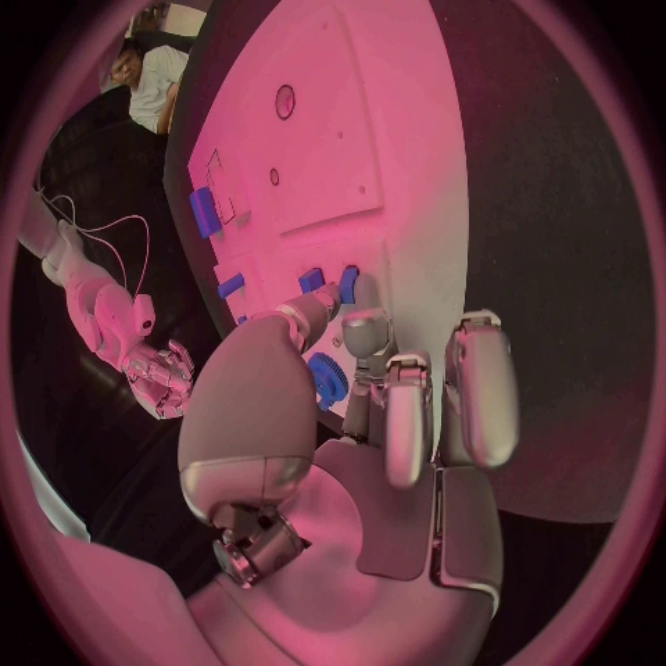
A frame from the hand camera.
Say the depth of the surface at (494, 244). Use m. Digits only. 0.079
Say how far the surface at (390, 164) is from the surface at (231, 229). Use m. Digits only. 0.226
Under 0.44 m from the camera, the surface at (250, 286)? Yes or no? Yes
Is the surface at (390, 164) in excess of 0.07 m from the lens? Yes or no? Yes
